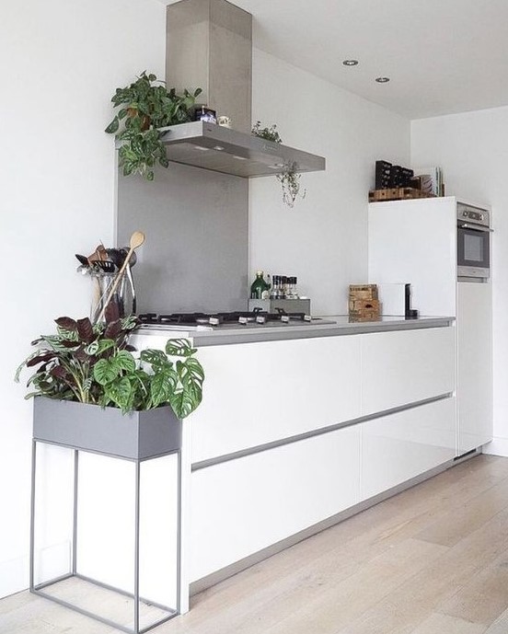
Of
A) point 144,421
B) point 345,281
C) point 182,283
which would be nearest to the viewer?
point 144,421

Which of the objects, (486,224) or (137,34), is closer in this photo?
(137,34)

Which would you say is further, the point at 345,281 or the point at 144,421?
the point at 345,281

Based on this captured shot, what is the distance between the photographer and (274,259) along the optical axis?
3.93 m

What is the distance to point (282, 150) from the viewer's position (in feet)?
10.4

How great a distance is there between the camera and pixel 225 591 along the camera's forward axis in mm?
2629

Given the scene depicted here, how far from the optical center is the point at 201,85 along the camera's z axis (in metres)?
3.15

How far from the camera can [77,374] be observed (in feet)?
8.20

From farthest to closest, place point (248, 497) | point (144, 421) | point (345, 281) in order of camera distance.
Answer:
point (345, 281) → point (248, 497) → point (144, 421)

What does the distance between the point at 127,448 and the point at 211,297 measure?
1.26 meters

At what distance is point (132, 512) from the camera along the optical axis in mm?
2506

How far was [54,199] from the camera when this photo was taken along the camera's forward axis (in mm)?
2711

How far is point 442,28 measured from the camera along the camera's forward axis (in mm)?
3537

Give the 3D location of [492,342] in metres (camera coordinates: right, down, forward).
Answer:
(1.69, 0.18, 4.96)

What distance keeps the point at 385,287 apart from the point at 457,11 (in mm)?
1759

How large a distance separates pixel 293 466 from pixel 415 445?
1256 mm

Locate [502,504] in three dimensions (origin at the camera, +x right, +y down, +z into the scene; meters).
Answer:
(1.32, 1.00, 3.73)

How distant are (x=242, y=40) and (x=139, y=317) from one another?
1.45 m

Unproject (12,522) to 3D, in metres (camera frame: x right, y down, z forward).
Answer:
(-0.90, 0.76, 2.60)

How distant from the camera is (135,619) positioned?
229 cm

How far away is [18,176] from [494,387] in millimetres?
3651

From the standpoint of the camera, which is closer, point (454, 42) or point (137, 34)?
point (137, 34)

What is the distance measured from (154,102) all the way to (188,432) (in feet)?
4.44
